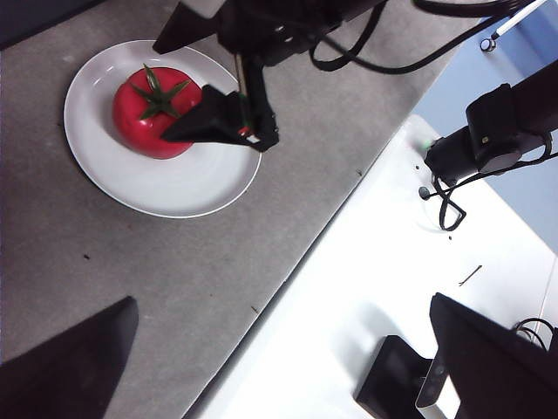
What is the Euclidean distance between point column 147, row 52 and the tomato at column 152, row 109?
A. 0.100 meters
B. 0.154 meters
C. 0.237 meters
A.
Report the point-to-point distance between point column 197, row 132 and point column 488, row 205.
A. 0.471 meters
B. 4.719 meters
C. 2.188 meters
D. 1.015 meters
A.
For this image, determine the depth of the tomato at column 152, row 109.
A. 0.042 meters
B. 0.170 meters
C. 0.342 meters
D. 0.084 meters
C.
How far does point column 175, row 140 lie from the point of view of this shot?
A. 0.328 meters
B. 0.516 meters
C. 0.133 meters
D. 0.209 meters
A.
